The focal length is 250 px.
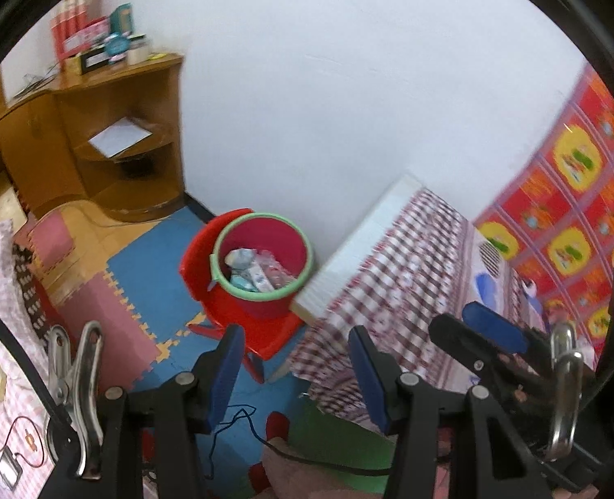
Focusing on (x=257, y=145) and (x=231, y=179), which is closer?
(x=257, y=145)

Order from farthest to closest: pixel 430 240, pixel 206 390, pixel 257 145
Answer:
pixel 257 145, pixel 430 240, pixel 206 390

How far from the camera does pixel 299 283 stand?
1.849ft

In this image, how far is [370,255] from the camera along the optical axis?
32.5 centimetres

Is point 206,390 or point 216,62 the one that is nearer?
point 206,390

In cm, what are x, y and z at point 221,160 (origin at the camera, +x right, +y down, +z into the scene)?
(-30.6, -32.8, 83.5)

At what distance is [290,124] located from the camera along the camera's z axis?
0.59 metres

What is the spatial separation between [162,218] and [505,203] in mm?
1373

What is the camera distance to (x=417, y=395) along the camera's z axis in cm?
6.6

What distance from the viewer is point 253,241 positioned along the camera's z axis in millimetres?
728

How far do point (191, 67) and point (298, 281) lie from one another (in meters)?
0.79

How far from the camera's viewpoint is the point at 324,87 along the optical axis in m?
0.48

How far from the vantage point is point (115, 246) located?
38.58 inches

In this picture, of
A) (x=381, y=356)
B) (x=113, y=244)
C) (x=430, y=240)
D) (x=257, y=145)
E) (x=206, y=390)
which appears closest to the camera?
(x=206, y=390)

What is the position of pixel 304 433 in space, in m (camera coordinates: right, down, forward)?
(-0.001, 0.695, 0.769)

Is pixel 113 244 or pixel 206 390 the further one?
pixel 113 244

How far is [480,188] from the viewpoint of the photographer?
0.41m

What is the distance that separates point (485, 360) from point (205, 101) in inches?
36.55

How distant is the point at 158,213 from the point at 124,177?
352mm

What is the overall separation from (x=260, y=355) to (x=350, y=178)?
54.7 cm

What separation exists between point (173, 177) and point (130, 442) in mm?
1244

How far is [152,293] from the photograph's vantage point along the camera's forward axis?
0.92m

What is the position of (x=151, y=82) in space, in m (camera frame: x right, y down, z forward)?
(-0.609, -0.691, 0.699)
